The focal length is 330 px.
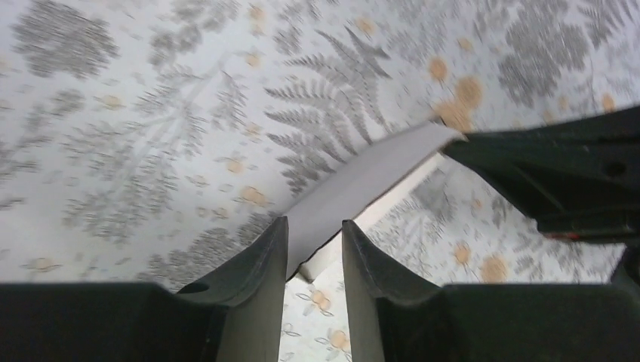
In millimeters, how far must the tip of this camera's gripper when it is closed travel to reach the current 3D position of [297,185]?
113

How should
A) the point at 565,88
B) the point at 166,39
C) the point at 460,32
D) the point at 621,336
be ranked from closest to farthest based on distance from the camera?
the point at 621,336, the point at 166,39, the point at 460,32, the point at 565,88

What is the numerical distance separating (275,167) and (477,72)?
225mm

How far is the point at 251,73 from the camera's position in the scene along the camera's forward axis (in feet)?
0.85

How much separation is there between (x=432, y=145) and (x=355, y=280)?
0.14 m

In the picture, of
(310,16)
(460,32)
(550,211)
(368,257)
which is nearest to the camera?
(368,257)

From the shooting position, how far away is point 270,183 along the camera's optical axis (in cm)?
25.4

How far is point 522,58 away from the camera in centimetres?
34.0

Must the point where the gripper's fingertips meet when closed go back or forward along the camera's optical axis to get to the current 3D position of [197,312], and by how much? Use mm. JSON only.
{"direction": "back", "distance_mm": 106}

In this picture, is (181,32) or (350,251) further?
(181,32)

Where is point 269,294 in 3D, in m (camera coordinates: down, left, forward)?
(0.029, 0.014, 0.085)

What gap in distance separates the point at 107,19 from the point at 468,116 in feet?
1.03

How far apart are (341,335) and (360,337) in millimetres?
191

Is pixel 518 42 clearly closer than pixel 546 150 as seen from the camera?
No

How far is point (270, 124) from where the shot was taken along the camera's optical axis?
0.852 feet

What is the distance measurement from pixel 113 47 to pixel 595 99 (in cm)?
47.7

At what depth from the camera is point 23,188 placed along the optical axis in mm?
211

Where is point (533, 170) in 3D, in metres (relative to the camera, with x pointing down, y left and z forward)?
(-0.009, -0.126, 0.191)

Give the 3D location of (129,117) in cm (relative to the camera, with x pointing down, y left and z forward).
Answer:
(-4.9, 13.9, 23.3)

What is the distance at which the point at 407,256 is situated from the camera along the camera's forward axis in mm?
277

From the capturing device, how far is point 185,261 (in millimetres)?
231

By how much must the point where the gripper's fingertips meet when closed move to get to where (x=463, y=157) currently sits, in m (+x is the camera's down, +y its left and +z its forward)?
(-0.035, -0.091, 0.054)

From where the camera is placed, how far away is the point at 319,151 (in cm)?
26.8

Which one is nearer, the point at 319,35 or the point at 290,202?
the point at 290,202

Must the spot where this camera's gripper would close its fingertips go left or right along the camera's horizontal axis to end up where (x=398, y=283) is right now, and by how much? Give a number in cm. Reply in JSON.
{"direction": "right", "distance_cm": 2.1}

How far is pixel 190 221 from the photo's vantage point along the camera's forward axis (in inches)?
9.26

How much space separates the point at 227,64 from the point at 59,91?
0.12 m
